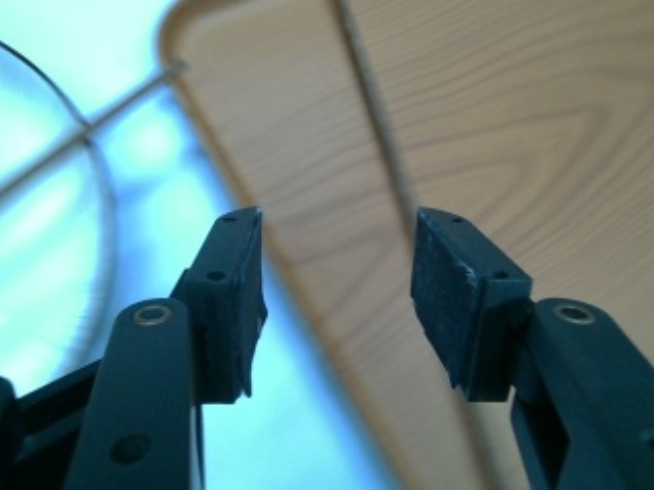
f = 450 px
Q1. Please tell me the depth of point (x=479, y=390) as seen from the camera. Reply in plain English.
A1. Roughly 3.3 inches from the viewpoint.

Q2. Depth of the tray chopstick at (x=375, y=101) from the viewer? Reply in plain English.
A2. Somewhere near 8.4 inches.

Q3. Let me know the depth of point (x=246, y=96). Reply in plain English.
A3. Maybe 7.9 inches.

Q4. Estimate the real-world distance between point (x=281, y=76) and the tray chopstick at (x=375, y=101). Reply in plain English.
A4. Looks like 1.8 inches.

